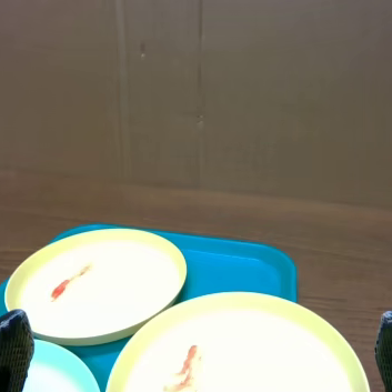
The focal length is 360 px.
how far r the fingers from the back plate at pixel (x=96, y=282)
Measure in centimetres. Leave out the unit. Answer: 33.3
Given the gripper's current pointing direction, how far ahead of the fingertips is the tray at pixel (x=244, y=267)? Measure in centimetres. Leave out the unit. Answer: 28.6
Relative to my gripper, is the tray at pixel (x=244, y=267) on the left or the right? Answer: right
